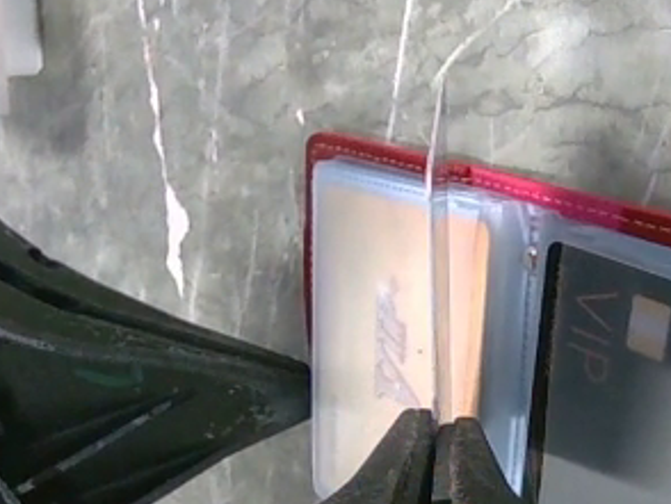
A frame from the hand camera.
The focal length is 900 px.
Prompt: Quick one: depth of pixel [352, 197]?
1: 422 millimetres 2: 1575 millimetres 3: 815 millimetres 4: 218 millimetres
Response: 4

Prompt: Tell me the distance from the camera to the dark card seen at [665, 397].
1: 328 millimetres 2: 167 millimetres 3: 643 millimetres
Response: 2

Prompt: Tell me if pixel [578, 249] is nearer to the camera than 70 millimetres.
1: Yes 2: No
Response: 2

Prompt: What's the range from the camera to pixel [503, 336]?
1: 660 millimetres 2: 357 millimetres 3: 194 millimetres 4: 1219 millimetres
Response: 3

Prompt: Say the depth of pixel [270, 258].
1: 149 millimetres 2: 281 millimetres
Response: 2

Prompt: Quick check: how far is the dark card seen at [665, 397] from pixel [352, 197]?
1: 182 millimetres 2: 89 millimetres
Response: 2

Prompt: If I'm looking through this camera, how far away is pixel [149, 377]?
1: 235 millimetres 2: 364 millimetres
Response: 1

